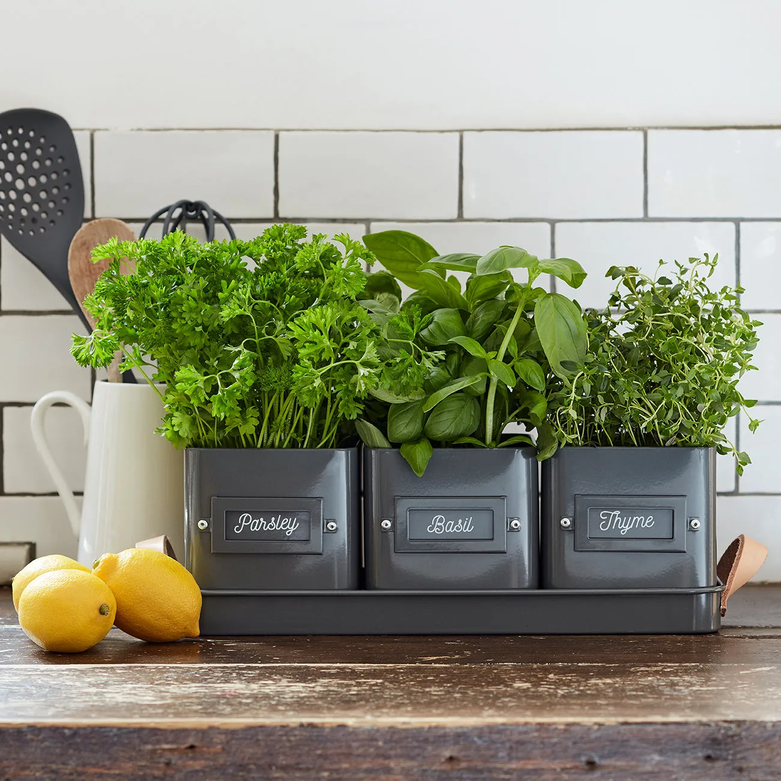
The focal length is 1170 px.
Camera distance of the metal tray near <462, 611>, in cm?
80.7 cm
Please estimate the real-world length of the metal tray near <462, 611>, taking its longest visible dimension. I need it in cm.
35.6 cm
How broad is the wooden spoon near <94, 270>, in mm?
58 mm
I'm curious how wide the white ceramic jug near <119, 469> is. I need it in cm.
12.7 cm
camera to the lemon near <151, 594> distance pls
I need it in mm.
775 mm
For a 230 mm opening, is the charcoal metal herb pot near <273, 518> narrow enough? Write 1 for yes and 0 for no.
1
